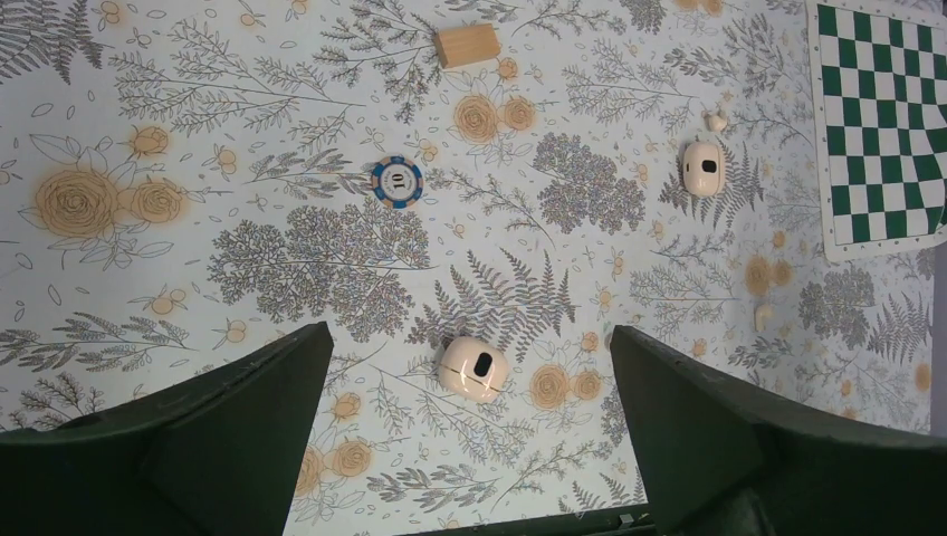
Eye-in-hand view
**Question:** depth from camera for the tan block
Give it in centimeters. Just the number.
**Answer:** 38.8

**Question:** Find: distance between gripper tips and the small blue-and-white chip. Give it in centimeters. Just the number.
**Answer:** 24.4

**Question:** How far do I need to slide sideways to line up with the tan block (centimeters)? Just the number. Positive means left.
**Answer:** 0.5

